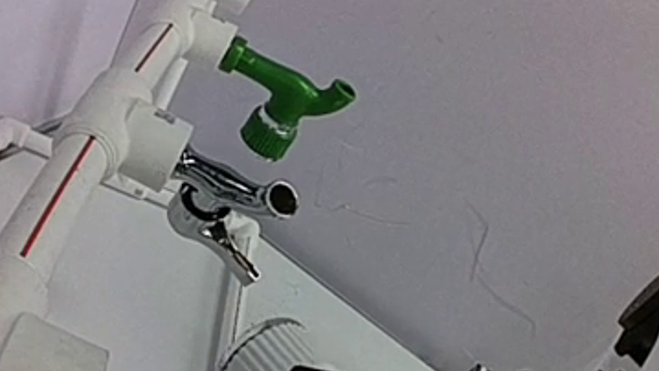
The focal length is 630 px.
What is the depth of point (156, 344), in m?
0.688
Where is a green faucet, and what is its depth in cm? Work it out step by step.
Position in the image: (272, 125)
Edges: (256, 153), (292, 70)
Size in pixels = √((292 - 256)² + (153 - 70)²) = 90 px
True size ≈ 6.7 cm
Distance = focal length × true size / size in pixels = 630 × 6.7 / 90 = 46.9 cm
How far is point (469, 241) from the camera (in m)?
0.854
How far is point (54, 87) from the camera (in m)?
0.839
